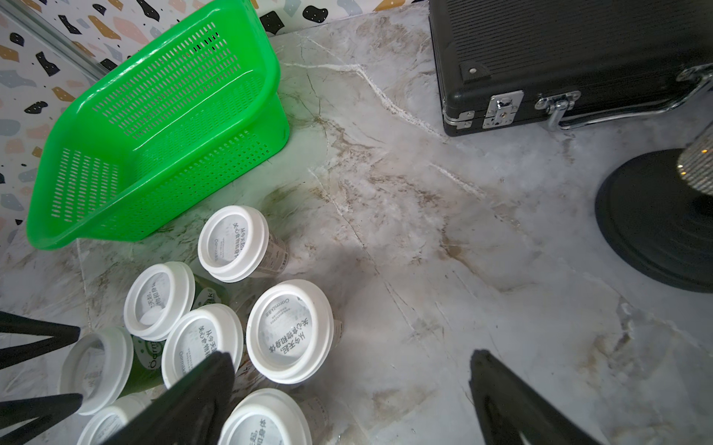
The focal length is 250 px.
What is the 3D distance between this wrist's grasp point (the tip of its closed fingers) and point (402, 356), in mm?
159

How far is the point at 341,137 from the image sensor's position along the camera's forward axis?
13.49 inches

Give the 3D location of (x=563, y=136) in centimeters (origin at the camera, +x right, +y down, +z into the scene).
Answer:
(21.8, -8.1, 25.6)

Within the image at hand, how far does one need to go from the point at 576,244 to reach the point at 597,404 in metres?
0.115

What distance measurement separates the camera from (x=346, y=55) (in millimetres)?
399

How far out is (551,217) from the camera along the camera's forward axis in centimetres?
23.5

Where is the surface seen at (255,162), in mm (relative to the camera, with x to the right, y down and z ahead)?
(-135, -77, 354)

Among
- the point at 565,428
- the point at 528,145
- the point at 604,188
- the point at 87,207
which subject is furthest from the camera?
the point at 87,207

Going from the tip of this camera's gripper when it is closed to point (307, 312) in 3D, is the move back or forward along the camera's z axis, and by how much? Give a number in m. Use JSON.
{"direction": "forward", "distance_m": 0.104}

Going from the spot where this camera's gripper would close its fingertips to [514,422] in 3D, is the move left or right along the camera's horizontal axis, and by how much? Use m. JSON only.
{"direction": "right", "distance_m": 0.046}

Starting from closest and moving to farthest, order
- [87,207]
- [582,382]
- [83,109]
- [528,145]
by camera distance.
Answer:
[582,382], [528,145], [87,207], [83,109]

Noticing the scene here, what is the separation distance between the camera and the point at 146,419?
62mm

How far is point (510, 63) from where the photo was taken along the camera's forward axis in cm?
23.1

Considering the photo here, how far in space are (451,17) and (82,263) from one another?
24.90 inches

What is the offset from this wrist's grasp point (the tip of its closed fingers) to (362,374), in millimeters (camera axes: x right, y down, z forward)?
(10, 85, 141)

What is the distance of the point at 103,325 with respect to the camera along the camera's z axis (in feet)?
1.156

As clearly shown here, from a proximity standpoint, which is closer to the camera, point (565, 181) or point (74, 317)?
point (565, 181)

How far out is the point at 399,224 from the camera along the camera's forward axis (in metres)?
0.276

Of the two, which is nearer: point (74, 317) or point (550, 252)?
point (550, 252)

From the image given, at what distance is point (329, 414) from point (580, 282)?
9.71 inches

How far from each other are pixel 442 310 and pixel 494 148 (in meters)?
0.172

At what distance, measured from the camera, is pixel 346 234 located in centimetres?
29.1

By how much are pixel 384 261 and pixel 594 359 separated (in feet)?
0.589

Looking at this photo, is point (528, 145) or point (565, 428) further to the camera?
point (528, 145)

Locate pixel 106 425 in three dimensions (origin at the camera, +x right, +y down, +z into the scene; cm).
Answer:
(-21.0, 16.3, 21.3)

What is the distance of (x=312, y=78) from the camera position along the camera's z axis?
0.404m

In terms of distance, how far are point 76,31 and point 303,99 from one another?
63.4cm
